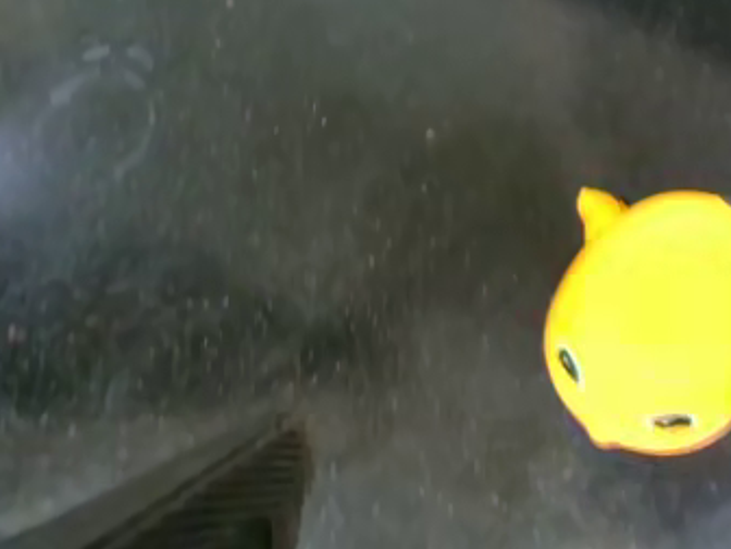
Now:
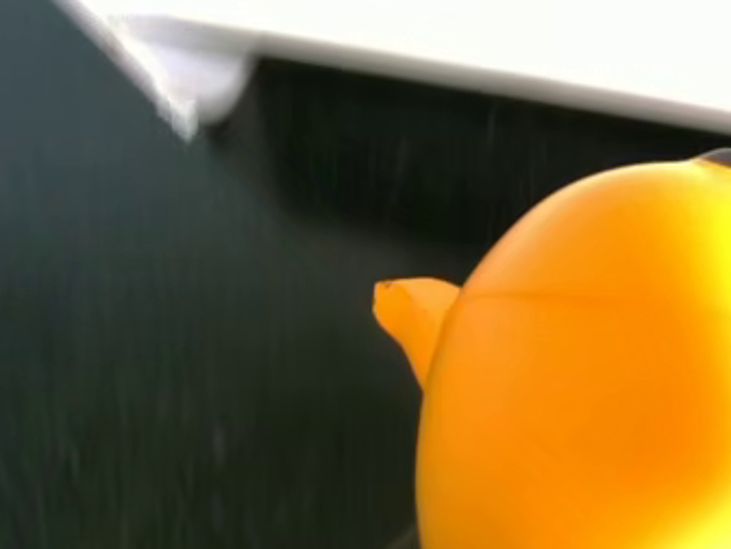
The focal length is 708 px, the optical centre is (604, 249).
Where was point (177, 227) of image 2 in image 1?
out of view
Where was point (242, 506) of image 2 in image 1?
[443, 188]
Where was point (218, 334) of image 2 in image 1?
[439, 49]
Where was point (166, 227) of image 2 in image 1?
out of view
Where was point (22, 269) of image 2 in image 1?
out of view
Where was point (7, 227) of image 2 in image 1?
out of view
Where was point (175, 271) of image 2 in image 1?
out of view
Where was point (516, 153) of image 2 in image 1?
out of view
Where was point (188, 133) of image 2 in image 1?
out of view
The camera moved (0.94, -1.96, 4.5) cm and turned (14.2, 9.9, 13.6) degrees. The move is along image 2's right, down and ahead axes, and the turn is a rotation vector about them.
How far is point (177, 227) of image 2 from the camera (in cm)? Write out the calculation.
Same point in image 1: out of view, so can't triangulate
Depth by eye ~ 31.0 cm
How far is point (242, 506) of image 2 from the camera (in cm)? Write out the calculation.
Same point in image 1: (443, 188)
Lens distortion: small
With the camera's turn undone = (443, 188) rotated by (-14.2, -9.9, -13.6) degrees = (315, 423)
Disparity in y = 423 - 506 = -83 px
Pixels from centre = 423 - 249 = 174 px
Depth = (focal length * move down - pixels from centre * move ahead) / disparity = (708 * (-1.96) - 174 * 4.5) / (-83) = (-1387.68 - 783) / (-83) = -2170.68 / (-83) = 26.2 cm
